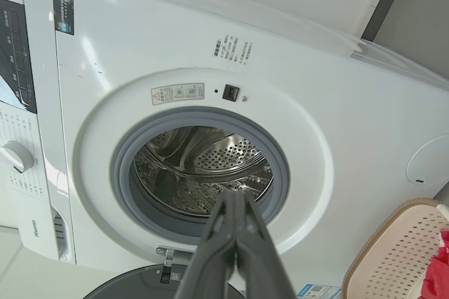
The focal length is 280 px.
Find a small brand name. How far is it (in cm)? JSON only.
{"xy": [35, 228], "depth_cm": 59.8}
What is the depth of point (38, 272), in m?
1.400
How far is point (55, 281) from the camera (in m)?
1.380
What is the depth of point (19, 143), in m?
0.460
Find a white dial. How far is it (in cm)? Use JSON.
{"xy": [16, 155], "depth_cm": 45.8}
